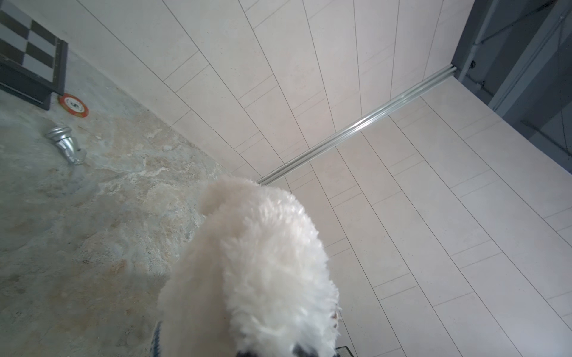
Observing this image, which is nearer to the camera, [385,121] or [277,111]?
[277,111]

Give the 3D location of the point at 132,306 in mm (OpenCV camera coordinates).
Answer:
(-204, 154, 284)

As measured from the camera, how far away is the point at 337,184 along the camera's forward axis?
32.93 inches

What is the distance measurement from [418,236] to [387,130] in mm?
412

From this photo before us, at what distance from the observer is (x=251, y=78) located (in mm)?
581

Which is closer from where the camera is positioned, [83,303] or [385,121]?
[83,303]

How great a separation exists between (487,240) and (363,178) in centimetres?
39.6

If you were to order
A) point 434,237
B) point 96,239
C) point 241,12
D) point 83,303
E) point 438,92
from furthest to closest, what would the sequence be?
point 438,92 → point 434,237 → point 241,12 → point 96,239 → point 83,303

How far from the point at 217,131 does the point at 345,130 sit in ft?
1.798

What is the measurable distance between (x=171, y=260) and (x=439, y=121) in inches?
38.58

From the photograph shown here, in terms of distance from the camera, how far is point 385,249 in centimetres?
69.4

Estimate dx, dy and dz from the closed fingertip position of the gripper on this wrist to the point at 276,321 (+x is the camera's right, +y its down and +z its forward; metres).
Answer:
(0.001, -0.007, -0.022)

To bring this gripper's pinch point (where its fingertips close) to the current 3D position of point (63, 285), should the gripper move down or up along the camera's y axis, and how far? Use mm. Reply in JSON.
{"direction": "down", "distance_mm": 52}

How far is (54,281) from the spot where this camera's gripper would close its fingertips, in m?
0.285

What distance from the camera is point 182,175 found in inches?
20.54

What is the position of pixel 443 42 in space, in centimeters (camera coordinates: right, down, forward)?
(58.5, -48.3, 69.8)

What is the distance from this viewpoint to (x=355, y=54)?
0.628m

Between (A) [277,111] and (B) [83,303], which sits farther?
(A) [277,111]

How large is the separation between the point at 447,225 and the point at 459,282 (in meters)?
0.161

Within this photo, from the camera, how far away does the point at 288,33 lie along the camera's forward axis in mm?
522

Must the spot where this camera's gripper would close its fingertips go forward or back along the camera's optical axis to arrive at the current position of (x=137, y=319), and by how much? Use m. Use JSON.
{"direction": "forward", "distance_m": 0.187}

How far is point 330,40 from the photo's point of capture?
57.1cm

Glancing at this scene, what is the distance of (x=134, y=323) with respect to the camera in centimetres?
27.6

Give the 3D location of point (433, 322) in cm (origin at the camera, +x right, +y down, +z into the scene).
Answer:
(46.5, 36.3, 58.5)

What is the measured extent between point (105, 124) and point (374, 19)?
711mm

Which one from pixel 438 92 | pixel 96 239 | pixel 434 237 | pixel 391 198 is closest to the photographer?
pixel 96 239

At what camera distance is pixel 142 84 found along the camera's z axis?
0.497 meters
